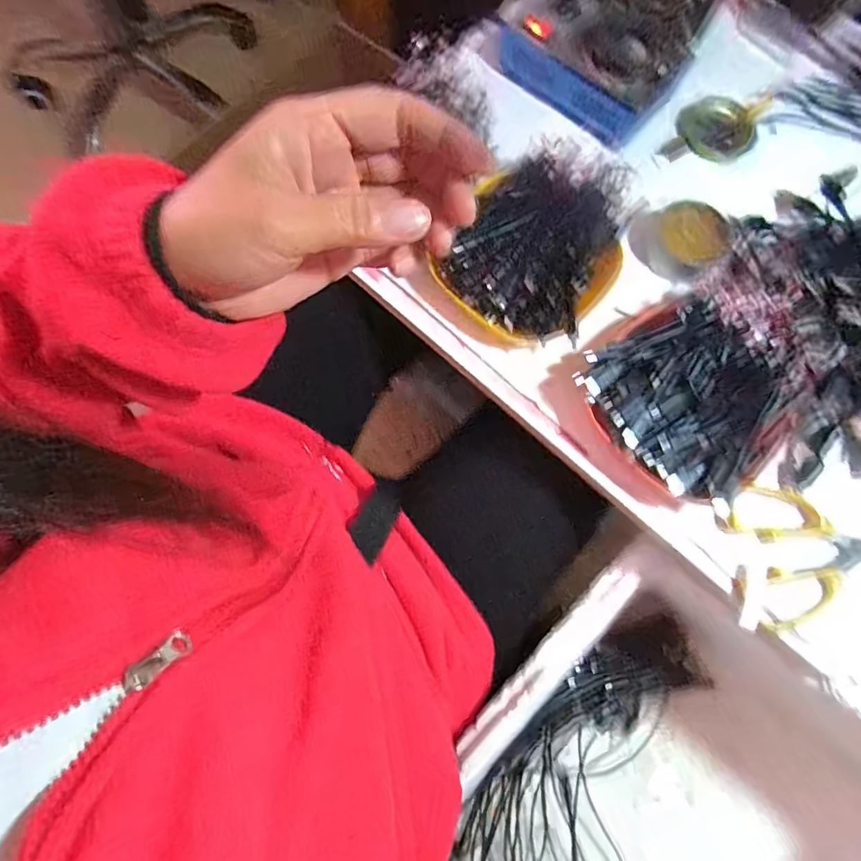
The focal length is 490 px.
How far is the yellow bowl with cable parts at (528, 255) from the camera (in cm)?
39.1
